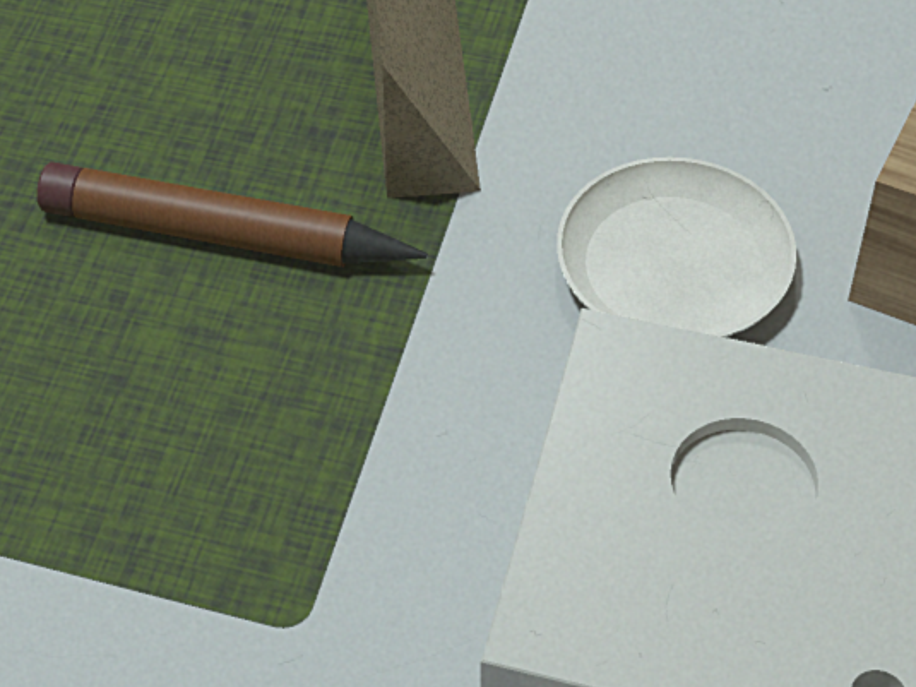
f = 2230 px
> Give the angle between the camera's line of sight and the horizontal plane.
About 54 deg.
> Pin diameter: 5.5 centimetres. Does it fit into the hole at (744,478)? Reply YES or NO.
NO.
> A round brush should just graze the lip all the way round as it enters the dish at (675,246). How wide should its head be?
About 6.4 centimetres.
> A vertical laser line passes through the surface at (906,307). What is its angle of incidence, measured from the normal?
About 90 deg.
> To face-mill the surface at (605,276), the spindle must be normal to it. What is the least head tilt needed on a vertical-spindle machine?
About 0 deg.
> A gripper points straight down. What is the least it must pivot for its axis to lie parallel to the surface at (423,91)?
About 26 deg.
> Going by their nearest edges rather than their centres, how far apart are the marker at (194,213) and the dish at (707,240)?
About 3.7 centimetres.
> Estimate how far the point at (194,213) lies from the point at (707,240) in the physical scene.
About 14.8 centimetres.
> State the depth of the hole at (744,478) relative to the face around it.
About 0.5 centimetres.
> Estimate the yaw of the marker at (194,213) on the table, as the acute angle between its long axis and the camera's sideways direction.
About 13 deg.
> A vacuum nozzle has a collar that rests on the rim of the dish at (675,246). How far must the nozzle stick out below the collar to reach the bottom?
About 0.8 centimetres.
